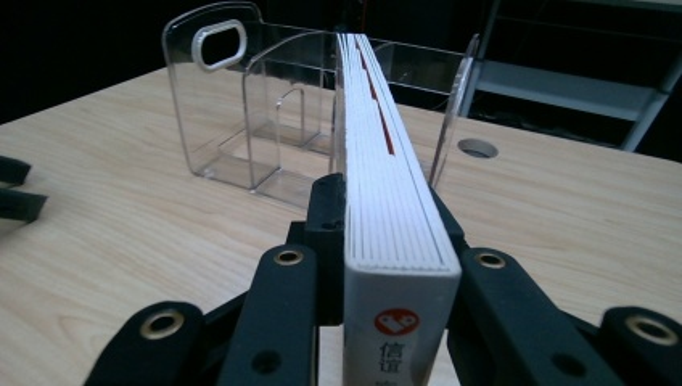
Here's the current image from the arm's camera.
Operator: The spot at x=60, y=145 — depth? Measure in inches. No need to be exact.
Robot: The estimated depth of the spot at x=60, y=145 from the camera is 16 inches.
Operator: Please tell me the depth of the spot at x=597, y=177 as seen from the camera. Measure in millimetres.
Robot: The spot at x=597, y=177 has a depth from the camera of 398 millimetres.
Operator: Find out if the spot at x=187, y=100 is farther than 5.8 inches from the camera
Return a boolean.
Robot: True
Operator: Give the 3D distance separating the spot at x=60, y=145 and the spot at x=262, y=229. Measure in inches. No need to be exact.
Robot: The distance of the spot at x=60, y=145 from the spot at x=262, y=229 is about 11 inches.
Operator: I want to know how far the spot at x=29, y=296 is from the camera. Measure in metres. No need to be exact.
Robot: The distance between the lens and the spot at x=29, y=296 is 0.24 metres.
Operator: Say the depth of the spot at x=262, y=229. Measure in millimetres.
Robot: The spot at x=262, y=229 sits 305 millimetres from the camera.
